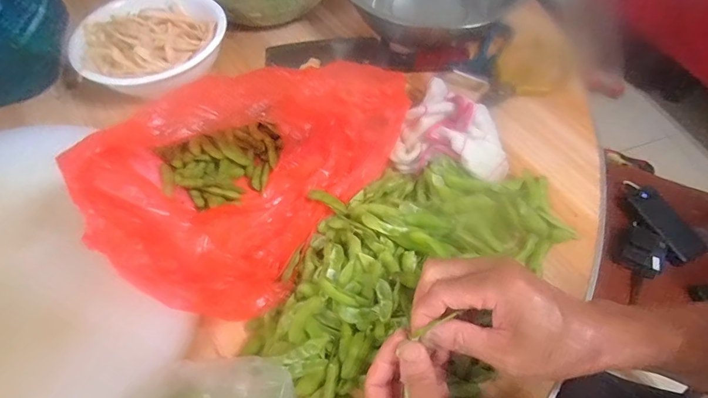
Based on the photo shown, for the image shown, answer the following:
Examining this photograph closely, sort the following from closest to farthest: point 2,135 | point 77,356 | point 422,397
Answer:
point 422,397
point 77,356
point 2,135

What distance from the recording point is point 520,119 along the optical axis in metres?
0.511

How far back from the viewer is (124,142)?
1.084ft

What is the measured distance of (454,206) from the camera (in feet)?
1.367

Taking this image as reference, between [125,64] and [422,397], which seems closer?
[422,397]

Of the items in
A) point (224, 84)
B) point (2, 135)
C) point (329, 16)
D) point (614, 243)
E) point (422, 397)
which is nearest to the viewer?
point (422, 397)

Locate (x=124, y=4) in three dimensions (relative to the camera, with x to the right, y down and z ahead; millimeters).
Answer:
(-315, -267, 568)

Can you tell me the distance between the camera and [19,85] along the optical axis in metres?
0.551

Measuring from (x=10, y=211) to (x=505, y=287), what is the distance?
0.481m

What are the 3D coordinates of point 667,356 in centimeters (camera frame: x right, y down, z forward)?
(21.2, 10.7, 28.0)

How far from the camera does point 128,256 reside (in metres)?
0.304

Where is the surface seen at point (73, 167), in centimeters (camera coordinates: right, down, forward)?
(-20.5, -2.3, 30.1)

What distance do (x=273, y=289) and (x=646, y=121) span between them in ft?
5.057

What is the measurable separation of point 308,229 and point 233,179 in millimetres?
115

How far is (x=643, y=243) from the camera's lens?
75.1 centimetres

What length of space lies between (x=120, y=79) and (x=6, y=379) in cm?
33.4

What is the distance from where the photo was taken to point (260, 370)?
0.343 m

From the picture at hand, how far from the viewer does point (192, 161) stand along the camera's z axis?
45.6 cm

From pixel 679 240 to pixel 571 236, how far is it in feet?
1.633

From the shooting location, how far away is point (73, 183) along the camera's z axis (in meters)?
0.299

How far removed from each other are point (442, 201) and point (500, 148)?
102 millimetres

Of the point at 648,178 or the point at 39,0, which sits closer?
the point at 39,0
